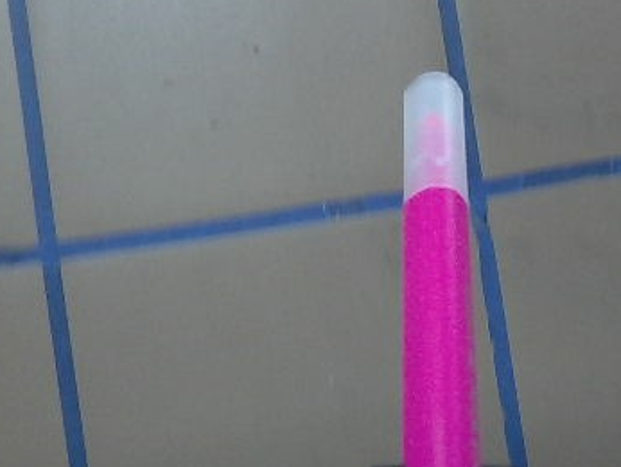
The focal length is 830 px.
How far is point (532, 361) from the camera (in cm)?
46.5
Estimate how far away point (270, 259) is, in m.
0.467
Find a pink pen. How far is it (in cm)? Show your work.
Pixel: (440, 421)
Edges: (405, 363), (473, 359)
Span in the image = √((473 − 405)² + (363 − 359)²) = 68 px
Real span ≈ 1.4 cm
Depth = focal length × real span / span in the image = 830 × 1.4 / 68 = 17.1 cm
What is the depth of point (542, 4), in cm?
47.2
